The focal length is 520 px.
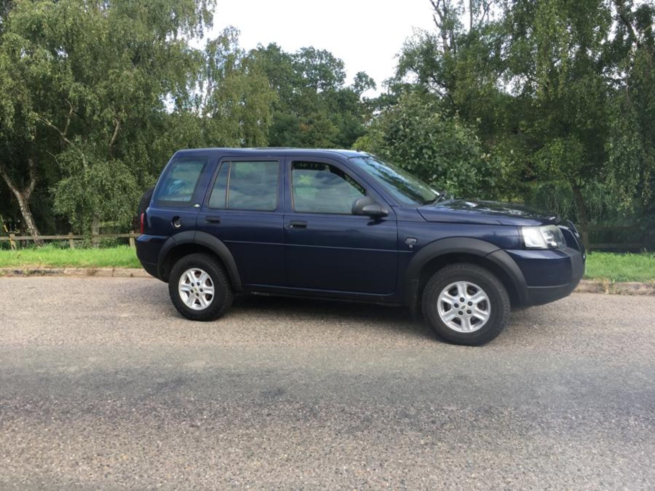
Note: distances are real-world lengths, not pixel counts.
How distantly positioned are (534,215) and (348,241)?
1.87 m

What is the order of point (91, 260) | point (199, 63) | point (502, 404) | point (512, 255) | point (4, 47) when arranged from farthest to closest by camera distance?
point (199, 63) → point (4, 47) → point (91, 260) → point (512, 255) → point (502, 404)

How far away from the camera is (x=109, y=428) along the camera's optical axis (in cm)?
339

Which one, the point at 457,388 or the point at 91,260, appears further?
the point at 91,260

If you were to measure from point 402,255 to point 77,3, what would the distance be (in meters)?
20.4

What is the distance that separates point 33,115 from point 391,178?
18.8 metres

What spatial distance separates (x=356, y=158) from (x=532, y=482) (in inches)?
148

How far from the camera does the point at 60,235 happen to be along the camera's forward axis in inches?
883

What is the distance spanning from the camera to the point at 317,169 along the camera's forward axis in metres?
5.59

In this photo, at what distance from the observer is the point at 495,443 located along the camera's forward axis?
3149mm

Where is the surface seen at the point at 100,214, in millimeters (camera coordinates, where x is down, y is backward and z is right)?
(-1295, -21825, -9563)

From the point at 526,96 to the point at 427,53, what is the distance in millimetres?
7984

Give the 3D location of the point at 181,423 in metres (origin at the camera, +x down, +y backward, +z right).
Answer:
(1.18, -3.45, -0.98)

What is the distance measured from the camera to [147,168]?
926 inches

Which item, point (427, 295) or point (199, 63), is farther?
point (199, 63)

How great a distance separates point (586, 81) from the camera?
15.8 meters

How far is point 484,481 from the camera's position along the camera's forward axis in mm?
2764

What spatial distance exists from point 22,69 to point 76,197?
5.07 metres

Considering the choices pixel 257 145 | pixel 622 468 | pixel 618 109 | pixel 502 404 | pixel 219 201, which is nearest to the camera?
pixel 622 468

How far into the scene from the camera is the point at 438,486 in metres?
2.73

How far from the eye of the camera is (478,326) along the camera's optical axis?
490cm

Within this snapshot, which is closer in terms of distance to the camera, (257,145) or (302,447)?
(302,447)

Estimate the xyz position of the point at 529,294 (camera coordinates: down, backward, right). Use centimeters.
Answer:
(46, -481, 187)
